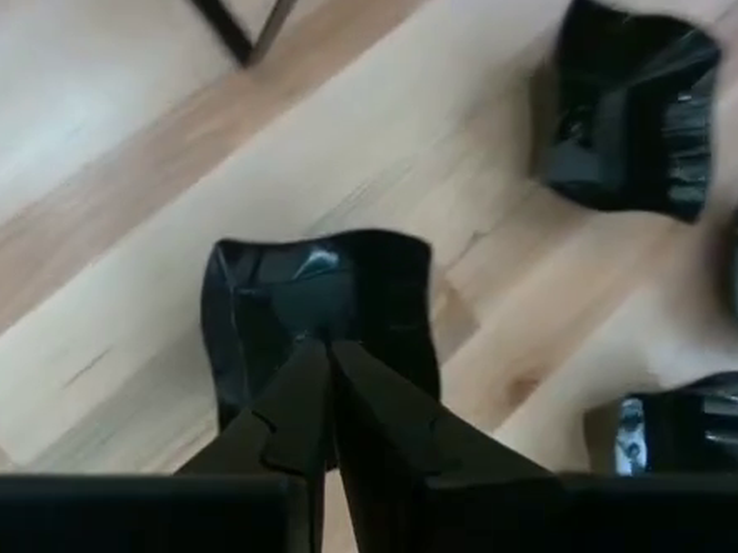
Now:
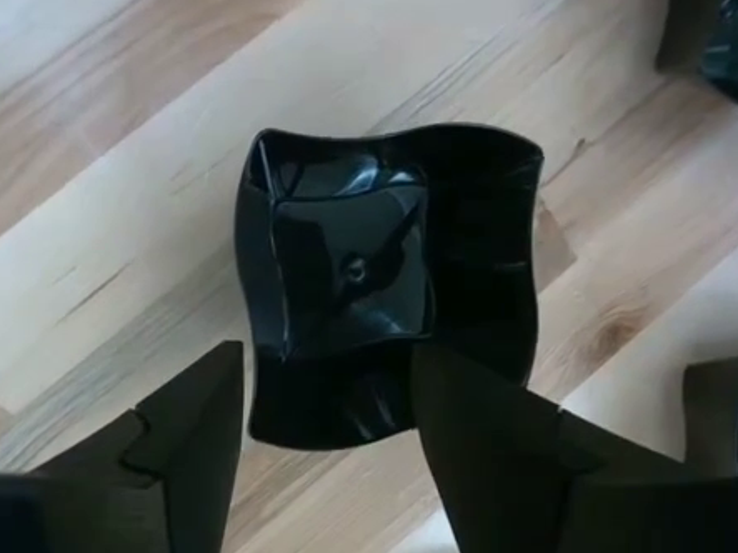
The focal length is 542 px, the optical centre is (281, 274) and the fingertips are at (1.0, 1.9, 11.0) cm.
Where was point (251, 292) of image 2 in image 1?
[216, 361]
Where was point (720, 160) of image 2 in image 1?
[589, 244]
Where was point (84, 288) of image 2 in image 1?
[84, 360]
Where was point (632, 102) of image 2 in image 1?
[513, 202]
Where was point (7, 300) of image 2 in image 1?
[22, 371]
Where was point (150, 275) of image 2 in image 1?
[135, 349]
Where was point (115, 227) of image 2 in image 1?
[108, 312]
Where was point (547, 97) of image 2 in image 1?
[444, 201]
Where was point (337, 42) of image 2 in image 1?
[280, 166]
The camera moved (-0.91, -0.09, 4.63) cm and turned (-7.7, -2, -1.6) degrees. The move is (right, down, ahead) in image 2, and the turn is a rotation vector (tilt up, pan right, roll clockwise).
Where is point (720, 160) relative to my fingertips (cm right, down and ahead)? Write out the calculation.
In image 1: (589, 244)
Lens distortion: small
Corrected for the turn = (589, 244) rotated by (7.7, 2, 1.6) degrees = (622, 178)
Parallax in x = 622 - 720 = -98 px
Pixels from centre = 622 - 281 = 341 px
Depth = (focal length * move right - pixels from centre * move ahead) / parallax = (542 * (-0.91) - 341 * 4.63) / (-98) = (-493.22 - 1578.83) / (-98) = -2072.05 / (-98) = 21.1 cm
Right of the camera ≈ 17.4 cm
Down from the camera ≈ -4.5 cm
From the fingertips = (right, down, depth) - fingertips = (17.4, -4.5, 21.1) - (1.0, 1.9, 11.0) = (16.4, -6.4, 10.1) cm
Between the fingers? no
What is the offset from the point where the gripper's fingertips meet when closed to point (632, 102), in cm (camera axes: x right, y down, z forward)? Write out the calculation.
In image 1: (513, 202)
Lens distortion: small
Corrected for the turn = (513, 202) rotated by (7.7, 2, 1.6) degrees = (545, 131)
Parallax in x = 545 - 632 = -87 px
Pixels from centre = 545 - 281 = 264 px
Depth = (focal length * move right - pixels from centre * move ahead) / parallax = (542 * (-0.91) - 264 * 4.63) / (-87) = (-493.22 - 1222.32) / (-87) = -1715.54 / (-87) = 19.7 cm
Right of the camera ≈ 12.9 cm
Down from the camera ≈ -6.4 cm
From the fingertips = (right, down, depth) - fingertips = (12.9, -6.4, 19.7) - (1.0, 1.9, 11.0) = (11.9, -8.3, 8.7) cm
Between the fingers? no
